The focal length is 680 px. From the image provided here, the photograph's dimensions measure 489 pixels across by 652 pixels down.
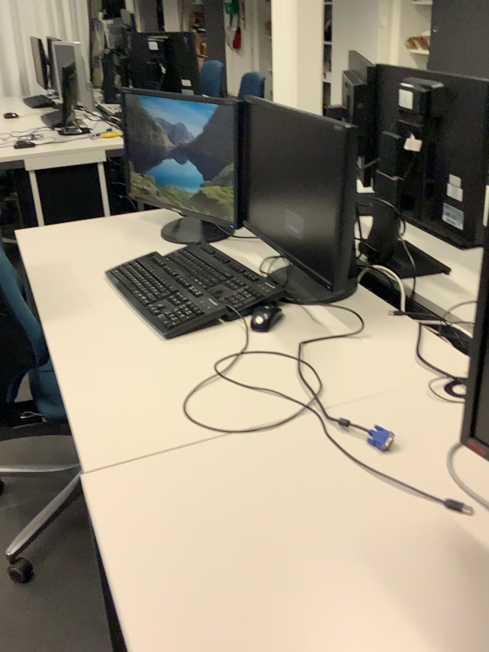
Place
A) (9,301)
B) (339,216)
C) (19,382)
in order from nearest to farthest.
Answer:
(339,216) < (9,301) < (19,382)

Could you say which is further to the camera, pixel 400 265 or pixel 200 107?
pixel 200 107

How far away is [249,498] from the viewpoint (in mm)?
1066

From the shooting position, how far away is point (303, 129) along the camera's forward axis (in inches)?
60.3

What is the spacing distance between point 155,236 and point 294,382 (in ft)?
3.13

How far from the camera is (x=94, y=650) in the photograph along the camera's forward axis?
1691 millimetres

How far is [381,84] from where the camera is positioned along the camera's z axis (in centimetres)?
183

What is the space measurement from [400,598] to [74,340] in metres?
0.93

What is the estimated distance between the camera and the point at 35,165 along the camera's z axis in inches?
136

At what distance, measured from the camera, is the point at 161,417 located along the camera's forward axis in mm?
1260

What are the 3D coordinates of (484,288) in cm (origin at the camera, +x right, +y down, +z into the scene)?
(30, -5, 87)

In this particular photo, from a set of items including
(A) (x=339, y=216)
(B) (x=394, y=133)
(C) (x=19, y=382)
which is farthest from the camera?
(C) (x=19, y=382)

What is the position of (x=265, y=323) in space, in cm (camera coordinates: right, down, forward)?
(5, -1, 157)

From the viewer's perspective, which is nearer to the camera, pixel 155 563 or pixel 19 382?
pixel 155 563

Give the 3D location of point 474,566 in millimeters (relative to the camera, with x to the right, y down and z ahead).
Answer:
(306, 318, 934)

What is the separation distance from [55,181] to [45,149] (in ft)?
0.65

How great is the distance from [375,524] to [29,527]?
1.33m

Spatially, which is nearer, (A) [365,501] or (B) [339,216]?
(A) [365,501]

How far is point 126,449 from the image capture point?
46.4 inches

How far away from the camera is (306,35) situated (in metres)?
3.31

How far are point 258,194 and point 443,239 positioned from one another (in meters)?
0.54

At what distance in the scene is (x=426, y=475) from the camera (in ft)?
3.60

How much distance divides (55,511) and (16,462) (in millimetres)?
298
